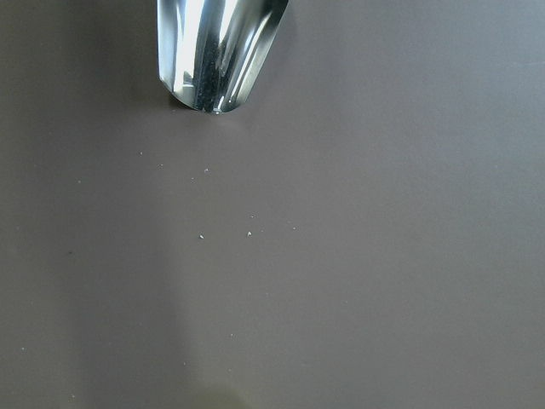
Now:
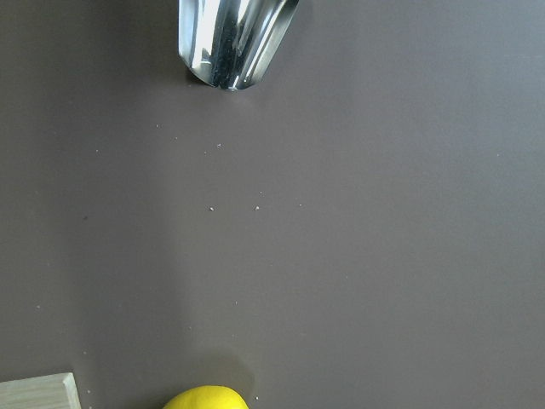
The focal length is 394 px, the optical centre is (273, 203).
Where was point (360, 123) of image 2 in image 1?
[352, 140]
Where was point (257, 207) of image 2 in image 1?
[249, 233]
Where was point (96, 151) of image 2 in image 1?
[78, 182]
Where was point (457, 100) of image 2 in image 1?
[451, 111]
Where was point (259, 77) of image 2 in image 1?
[244, 99]
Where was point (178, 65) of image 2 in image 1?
[160, 90]
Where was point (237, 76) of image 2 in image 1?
[221, 97]
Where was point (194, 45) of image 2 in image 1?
[175, 68]
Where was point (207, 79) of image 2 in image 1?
[190, 103]
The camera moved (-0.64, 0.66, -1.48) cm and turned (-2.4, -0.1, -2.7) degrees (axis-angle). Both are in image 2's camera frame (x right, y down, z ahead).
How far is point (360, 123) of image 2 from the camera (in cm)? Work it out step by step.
In image 1: (352, 140)
Lens distortion: small
With the camera's turn undone = (352, 140) rotated by (2.4, 0.1, 2.7) degrees = (357, 127)
Parallax in y = 127 - 123 = 4 px, too small to triangulate
Estimated depth ~ 34.6 cm
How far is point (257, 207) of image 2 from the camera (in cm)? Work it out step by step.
In image 1: (249, 233)
Lens distortion: small
With the camera's turn undone = (249, 233) rotated by (2.4, 0.1, 2.7) degrees = (249, 215)
Parallax in x = 249 - 257 = -8 px, too small to triangulate
Estimated depth ~ 34.8 cm
